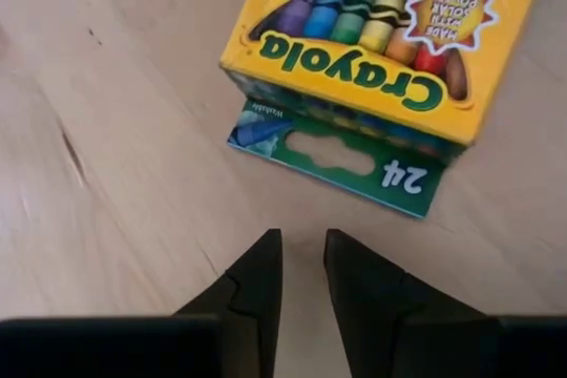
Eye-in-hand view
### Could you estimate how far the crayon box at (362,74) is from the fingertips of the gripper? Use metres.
0.056

